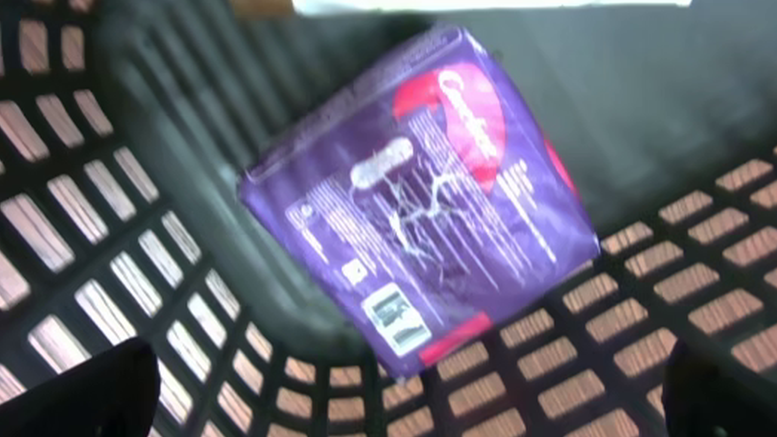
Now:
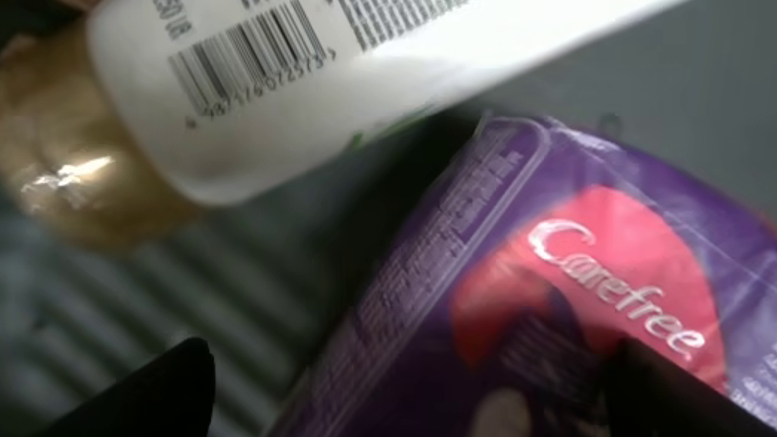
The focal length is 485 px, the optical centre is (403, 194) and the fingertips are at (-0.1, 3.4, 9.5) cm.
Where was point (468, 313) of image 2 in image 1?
[404, 94]
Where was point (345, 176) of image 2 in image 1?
[354, 27]
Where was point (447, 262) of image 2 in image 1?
[401, 73]
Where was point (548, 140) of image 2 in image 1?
[461, 38]
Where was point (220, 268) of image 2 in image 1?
[267, 50]
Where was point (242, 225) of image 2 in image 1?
[287, 32]
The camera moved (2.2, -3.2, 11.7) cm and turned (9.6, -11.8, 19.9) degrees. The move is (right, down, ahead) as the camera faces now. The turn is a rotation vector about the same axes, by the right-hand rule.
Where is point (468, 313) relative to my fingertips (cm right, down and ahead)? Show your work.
Match in image 1: (404, 94)
Lens distortion: small
Without the rotation = (404, 94) rotated by (-9.6, 11.8, -19.9) degrees = (482, 163)
Shift in y = 163 - 313 = -150 px
Pixels from centre = 163 - 194 = -31 px
Depth = (focal length * move down - pixels from centre * move ahead) / shift = (485 * (-3.2) - (-31) * 11.7) / (-150) = (-1552 - (-362.7)) / (-150) = -1189.3 / (-150) = 7.9 cm
Right of the camera = (x - centre x) * depth / focal length = (468 - 403) * 7.9 / 485 = 1.1 cm
Down from the camera = (y - centre y) * depth / focal length = (313 - 194) * 7.9 / 485 = 1.9 cm
From the fingertips = (right, down, depth) - fingertips = (1.1, 1.9, 7.9) - (-0.1, 3.4, 9.5) = (1.2, -1.5, -1.6) cm
Between the fingers? no
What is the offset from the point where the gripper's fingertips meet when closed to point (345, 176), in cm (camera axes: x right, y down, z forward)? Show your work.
Match in image 1: (354, 27)
Lens distortion: small
Without the rotation = (354, 27) rotated by (-9.6, 11.8, -19.9) degrees = (415, 122)
Shift in x = 415 - 345 = 70 px
Pixels from centre = 415 - 403 = 12 px
Depth = (focal length * move right - pixels from centre * move ahead) / shift = (485 * 2.2 - 12 * 11.7) / 70 = (1067 - 140.4) / 70 = 926.6 / 70 = 13.2 cm
Right of the camera = (x - centre x) * depth / focal length = (345 - 403) * 13.2 / 485 = -1.6 cm
Down from the camera = (y - centre y) * depth / focal length = (176 - 194) * 13.2 / 485 = -0.5 cm
From the fingertips = (right, down, depth) - fingertips = (-1.6, -0.5, 13.2) - (-0.1, 3.4, 9.5) = (-1.5, -3.9, 3.7) cm
Between the fingers? no
